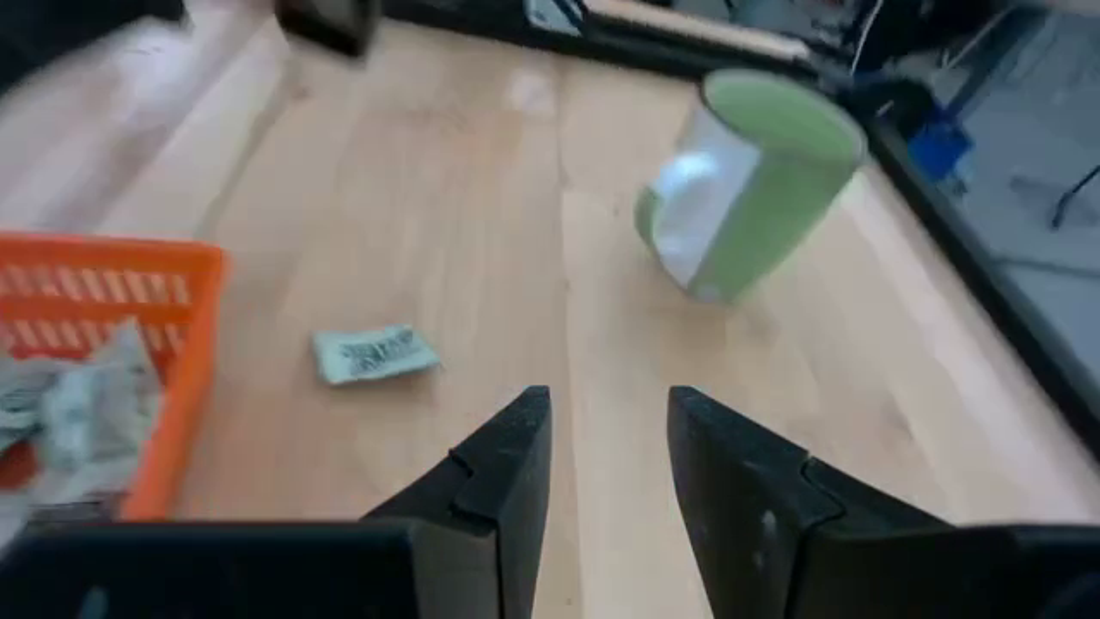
Width-wise, the pale green cup comes in at 79 millimeters.
The estimate for the length of the pale green cup is 118 millimeters.
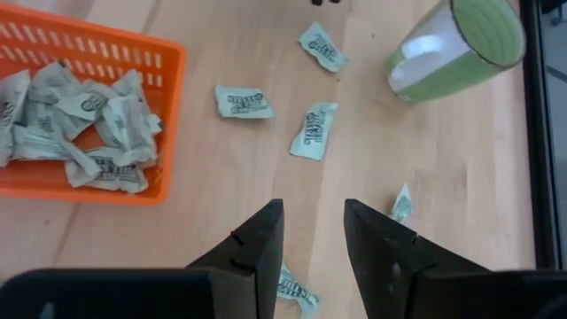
The estimate for the length of the pale green Stevia sachet near (x=315, y=41) is 54 millimeters.
